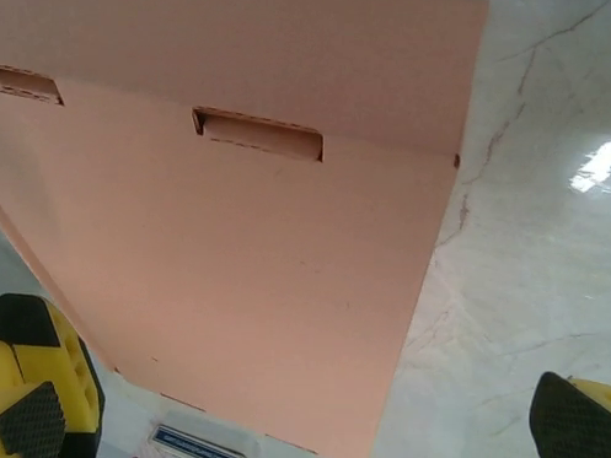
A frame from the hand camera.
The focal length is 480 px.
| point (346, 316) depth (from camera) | 3.9 inches |
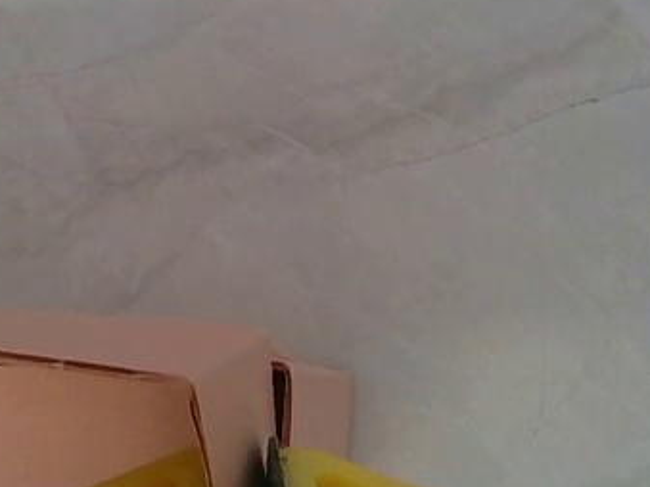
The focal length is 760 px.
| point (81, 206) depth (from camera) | 8.6 inches |
